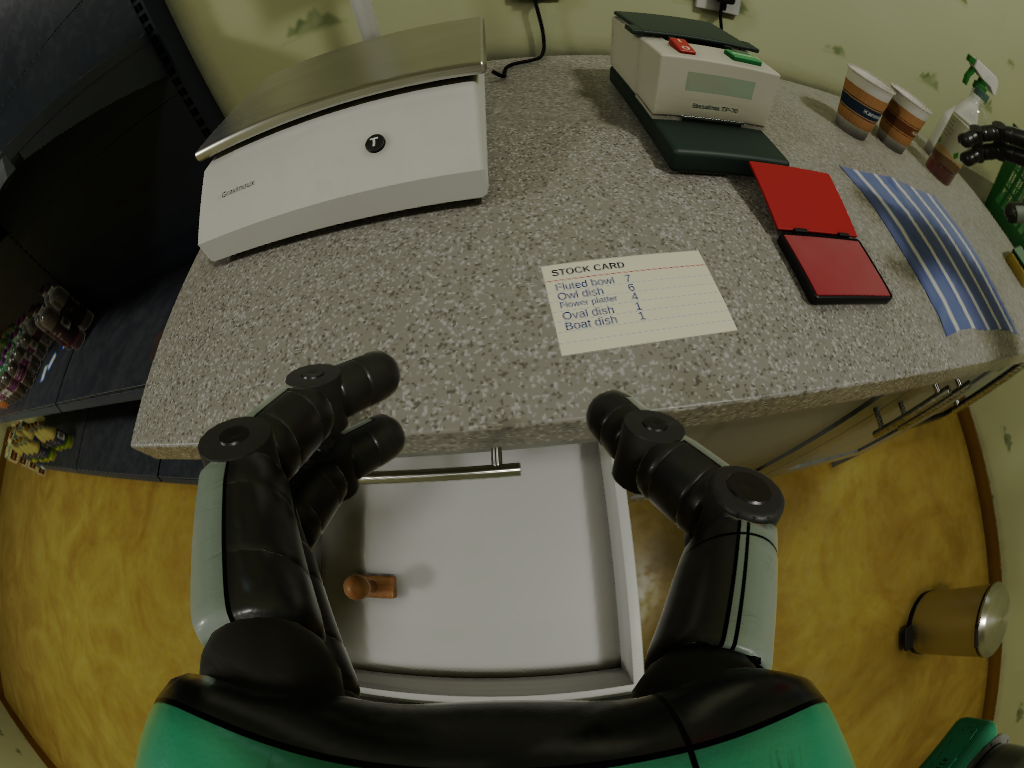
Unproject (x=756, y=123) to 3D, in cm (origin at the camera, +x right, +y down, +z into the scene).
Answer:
(26.7, -28.5, 30.8)

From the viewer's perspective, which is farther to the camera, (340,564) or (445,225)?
(340,564)

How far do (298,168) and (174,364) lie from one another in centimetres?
21.7

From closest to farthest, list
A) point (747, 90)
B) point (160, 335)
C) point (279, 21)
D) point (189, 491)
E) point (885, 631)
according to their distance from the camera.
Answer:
point (747, 90) < point (279, 21) < point (160, 335) < point (885, 631) < point (189, 491)

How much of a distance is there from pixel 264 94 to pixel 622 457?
533mm

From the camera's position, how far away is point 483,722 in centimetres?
2.7

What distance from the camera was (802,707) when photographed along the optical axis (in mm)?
23

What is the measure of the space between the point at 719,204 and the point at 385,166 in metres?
0.29

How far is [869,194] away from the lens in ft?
1.01

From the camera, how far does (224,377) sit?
265mm

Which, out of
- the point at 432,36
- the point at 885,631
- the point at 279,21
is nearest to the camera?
the point at 432,36

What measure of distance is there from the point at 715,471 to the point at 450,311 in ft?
0.71

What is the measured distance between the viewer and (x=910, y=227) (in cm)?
28.5

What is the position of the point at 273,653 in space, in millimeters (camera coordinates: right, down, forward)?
(-26, 30, 31)

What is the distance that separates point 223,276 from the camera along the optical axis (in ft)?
1.05

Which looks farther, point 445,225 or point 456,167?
point 445,225

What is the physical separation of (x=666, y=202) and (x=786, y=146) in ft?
0.84

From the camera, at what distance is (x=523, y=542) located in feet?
1.54

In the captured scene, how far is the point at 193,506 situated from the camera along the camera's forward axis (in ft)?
3.75

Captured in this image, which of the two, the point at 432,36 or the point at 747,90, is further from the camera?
the point at 432,36

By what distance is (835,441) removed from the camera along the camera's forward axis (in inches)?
23.64

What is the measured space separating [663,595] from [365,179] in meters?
1.13

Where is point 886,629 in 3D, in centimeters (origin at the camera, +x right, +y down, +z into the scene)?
(129.1, 84.6, 72.5)
